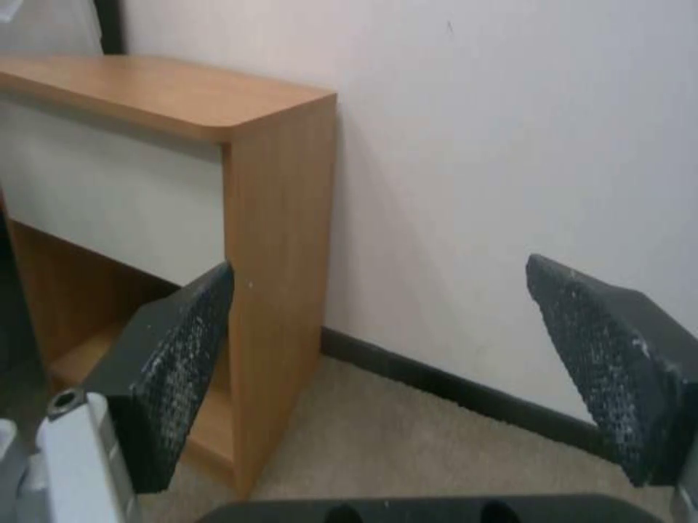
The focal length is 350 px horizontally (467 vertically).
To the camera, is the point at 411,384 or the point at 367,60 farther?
the point at 411,384

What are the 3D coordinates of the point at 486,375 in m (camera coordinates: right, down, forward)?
(0.292, 0.181, 0.749)

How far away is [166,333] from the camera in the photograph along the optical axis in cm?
8.8

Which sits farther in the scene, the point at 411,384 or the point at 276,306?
the point at 411,384

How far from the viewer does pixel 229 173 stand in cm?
37.5

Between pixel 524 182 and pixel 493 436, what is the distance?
1.308 ft

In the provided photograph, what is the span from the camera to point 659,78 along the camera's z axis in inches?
19.74

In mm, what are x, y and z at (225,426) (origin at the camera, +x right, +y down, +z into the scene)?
(-204, 203, 578)

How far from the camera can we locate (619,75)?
0.515 metres

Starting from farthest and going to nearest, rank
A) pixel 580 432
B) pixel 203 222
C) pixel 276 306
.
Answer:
pixel 580 432
pixel 276 306
pixel 203 222

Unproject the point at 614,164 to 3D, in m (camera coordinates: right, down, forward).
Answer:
(0.422, -0.116, 0.553)

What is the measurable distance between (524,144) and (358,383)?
48.8 cm

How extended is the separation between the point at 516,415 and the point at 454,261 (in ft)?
0.970

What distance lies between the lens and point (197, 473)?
23.08 inches

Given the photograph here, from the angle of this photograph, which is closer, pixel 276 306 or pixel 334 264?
pixel 276 306

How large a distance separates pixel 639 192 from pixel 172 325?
695 mm

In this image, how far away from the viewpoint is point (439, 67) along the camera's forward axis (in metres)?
0.585

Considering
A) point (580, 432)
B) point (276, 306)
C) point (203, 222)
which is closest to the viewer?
point (203, 222)

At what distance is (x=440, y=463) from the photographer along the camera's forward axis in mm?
677

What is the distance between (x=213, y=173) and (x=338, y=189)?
0.355 m

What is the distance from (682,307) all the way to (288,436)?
2.332 feet

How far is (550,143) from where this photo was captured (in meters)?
0.572

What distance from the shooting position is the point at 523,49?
541mm
